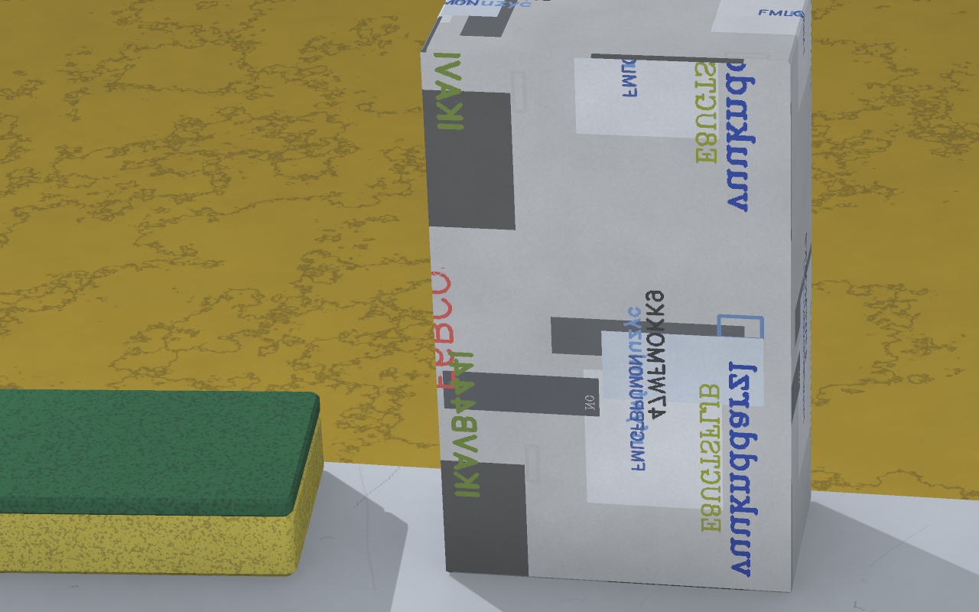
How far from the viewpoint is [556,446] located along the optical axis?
110.0 cm

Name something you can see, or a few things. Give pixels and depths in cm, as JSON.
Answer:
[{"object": "box", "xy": [622, 287], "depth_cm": 107.2}]

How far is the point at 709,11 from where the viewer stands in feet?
3.500

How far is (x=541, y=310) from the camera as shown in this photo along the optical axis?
1.081m

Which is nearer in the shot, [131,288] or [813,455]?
[813,455]

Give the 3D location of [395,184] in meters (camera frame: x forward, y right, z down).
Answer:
(3.103, -0.078, -0.100)

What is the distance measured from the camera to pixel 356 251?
2993 millimetres

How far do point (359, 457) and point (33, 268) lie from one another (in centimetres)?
42.5

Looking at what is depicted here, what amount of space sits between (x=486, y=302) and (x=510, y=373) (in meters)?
0.024

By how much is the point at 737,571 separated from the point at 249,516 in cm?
14.6

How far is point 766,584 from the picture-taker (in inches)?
43.64

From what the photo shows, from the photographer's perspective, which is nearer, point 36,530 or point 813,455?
point 36,530

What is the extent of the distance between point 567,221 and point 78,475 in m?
0.178

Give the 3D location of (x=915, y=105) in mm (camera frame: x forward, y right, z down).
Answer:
(3208, 365, -172)

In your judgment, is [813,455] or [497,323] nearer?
[497,323]

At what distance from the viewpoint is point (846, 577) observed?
1116 mm

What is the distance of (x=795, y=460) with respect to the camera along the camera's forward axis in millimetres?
1100

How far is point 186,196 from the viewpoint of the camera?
309.7cm
